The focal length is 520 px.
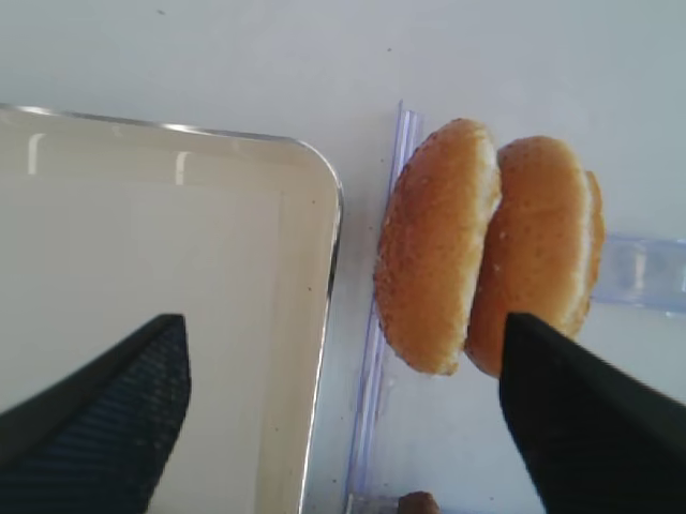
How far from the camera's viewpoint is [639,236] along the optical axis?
0.829 feet

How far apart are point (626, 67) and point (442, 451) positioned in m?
0.206

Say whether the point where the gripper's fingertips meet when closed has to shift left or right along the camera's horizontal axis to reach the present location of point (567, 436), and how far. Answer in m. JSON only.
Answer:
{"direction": "right", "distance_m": 0.039}

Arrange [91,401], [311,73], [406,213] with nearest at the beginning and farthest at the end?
1. [91,401]
2. [406,213]
3. [311,73]

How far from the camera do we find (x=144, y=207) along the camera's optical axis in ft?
0.860

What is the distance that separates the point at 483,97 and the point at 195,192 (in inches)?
5.84

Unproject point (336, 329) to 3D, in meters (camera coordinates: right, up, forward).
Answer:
(-0.005, -0.045, 0.263)

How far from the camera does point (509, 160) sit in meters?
0.188

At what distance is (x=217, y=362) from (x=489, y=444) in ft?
0.468

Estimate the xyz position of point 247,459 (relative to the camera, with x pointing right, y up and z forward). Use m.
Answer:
(-0.051, -0.112, 0.269)

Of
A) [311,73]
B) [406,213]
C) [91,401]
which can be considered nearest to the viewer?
[91,401]

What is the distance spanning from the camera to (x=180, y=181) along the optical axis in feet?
0.856

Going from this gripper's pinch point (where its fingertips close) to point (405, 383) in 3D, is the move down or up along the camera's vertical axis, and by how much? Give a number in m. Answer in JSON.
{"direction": "down", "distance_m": 0.047}

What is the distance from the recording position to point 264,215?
26.1 cm

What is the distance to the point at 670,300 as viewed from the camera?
0.834 feet

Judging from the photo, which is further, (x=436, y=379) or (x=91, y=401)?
(x=436, y=379)

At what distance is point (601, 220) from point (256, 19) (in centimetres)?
18.2

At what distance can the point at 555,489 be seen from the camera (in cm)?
9.7

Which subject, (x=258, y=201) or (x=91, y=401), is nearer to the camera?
(x=91, y=401)

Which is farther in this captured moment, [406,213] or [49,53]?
[49,53]

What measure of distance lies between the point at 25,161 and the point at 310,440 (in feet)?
0.656

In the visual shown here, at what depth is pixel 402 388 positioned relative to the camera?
263 millimetres

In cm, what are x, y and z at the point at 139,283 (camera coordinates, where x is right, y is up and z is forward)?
(-10.4, -2.2, 26.5)

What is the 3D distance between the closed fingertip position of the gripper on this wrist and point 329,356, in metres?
0.146

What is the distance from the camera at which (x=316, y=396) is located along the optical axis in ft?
0.866

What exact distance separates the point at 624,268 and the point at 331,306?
143 mm

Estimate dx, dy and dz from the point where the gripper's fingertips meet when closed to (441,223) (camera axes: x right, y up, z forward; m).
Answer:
(0.028, 0.030, 0.031)
